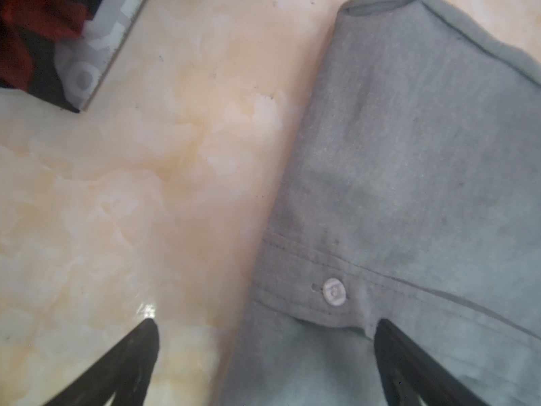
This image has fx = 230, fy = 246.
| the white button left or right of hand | right |
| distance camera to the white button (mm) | 106 |
